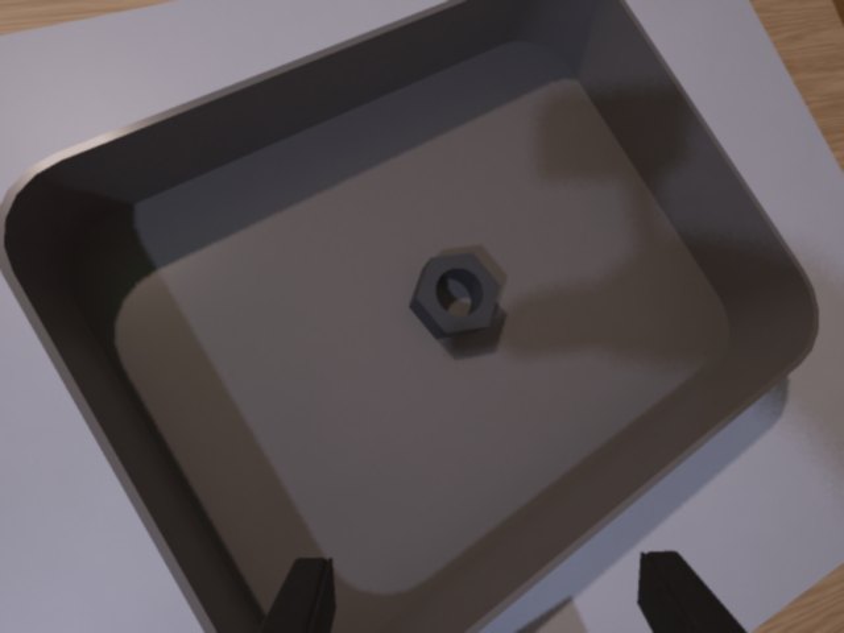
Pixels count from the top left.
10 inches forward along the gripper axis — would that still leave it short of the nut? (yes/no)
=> no
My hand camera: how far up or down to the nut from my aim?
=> up by 1.4 inches
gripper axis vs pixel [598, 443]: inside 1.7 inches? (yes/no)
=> no
